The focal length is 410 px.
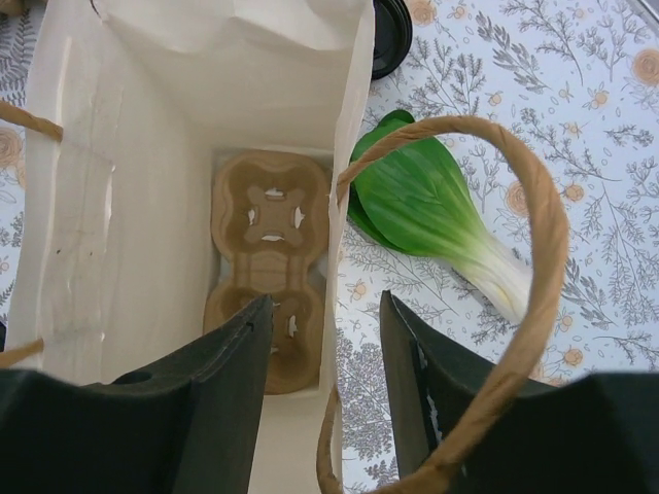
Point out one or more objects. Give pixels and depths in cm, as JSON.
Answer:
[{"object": "brown pulp cup carrier", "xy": [270, 247], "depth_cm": 37.8}]

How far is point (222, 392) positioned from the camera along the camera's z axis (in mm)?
81

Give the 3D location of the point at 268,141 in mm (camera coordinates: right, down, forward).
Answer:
(-51, -91, 333)

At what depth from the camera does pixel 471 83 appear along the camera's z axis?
0.42 m

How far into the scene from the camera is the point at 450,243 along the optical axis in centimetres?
35.6

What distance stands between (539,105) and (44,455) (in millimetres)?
492

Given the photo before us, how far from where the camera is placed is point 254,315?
0.390 feet

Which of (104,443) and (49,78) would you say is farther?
(49,78)

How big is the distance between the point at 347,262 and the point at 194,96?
0.737ft

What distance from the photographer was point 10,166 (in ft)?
1.28

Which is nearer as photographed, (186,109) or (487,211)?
(186,109)

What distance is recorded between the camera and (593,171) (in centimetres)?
42.6

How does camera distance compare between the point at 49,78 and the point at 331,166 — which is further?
the point at 331,166

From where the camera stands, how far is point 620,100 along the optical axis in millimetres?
430

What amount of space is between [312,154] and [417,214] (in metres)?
0.11

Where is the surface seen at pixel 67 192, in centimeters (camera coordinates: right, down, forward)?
(-9.9, -2.2, 15.1)

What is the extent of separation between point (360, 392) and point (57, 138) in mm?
346

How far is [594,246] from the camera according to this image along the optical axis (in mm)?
424
